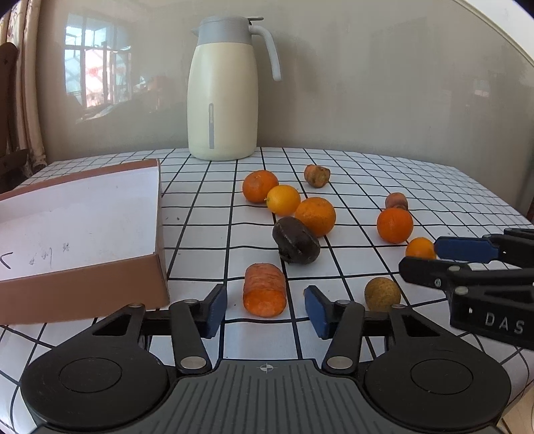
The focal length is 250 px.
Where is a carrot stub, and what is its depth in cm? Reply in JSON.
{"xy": [264, 286], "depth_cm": 15.1}
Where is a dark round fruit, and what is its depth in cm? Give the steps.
Pixel: (299, 246)
Opposite edges: (275, 224), (312, 261)
Span in pixels = sqrt((312 - 275)**2 + (261 - 224)**2) = 52 px
Physical span ~ 4.2 cm
Distance = focal length * physical span / span in pixels = 250 * 4.2 / 52 = 20.2 cm
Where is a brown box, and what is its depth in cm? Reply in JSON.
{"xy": [91, 226], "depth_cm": 23.0}
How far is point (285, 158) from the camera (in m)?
0.459
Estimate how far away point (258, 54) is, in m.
0.438
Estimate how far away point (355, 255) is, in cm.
22.1
